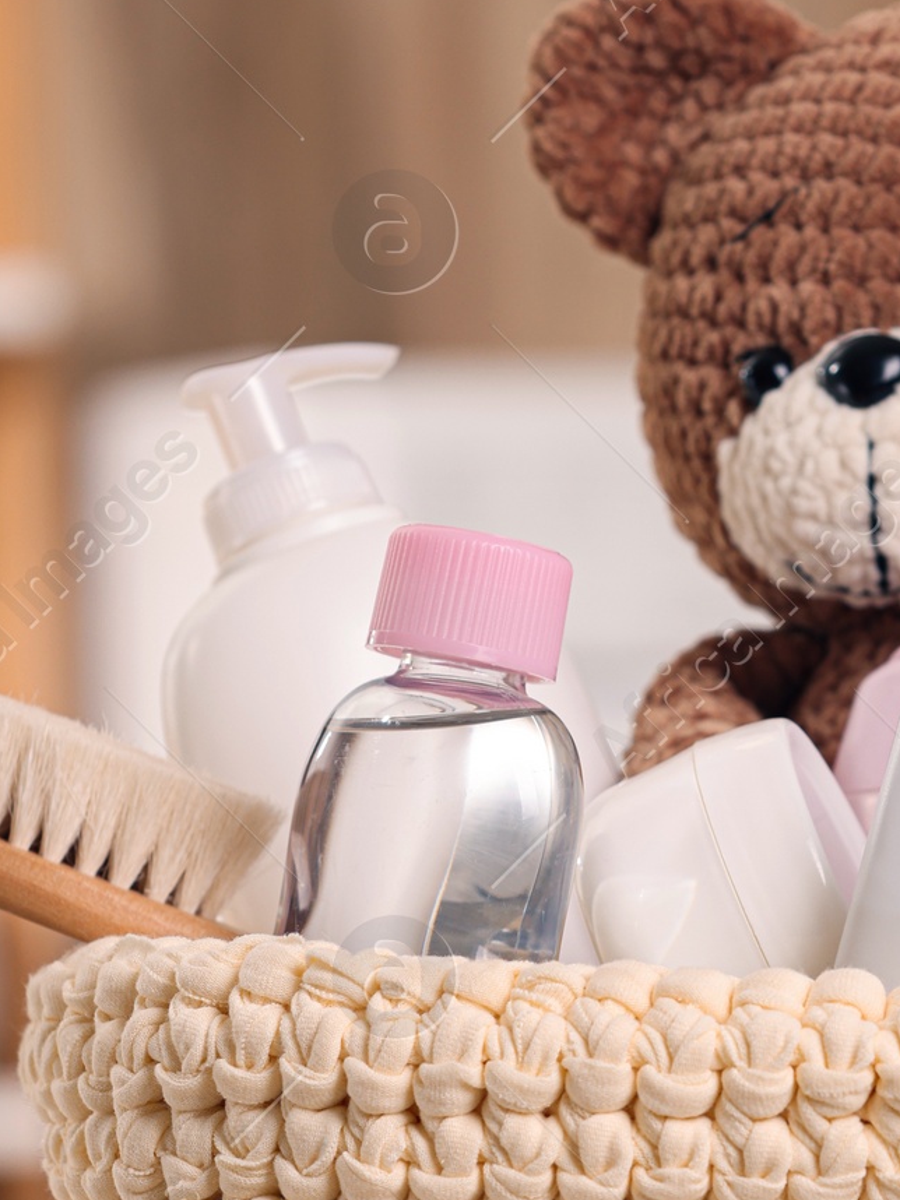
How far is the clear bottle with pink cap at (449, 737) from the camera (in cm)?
184.0
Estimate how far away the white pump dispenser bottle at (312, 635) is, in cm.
192.2
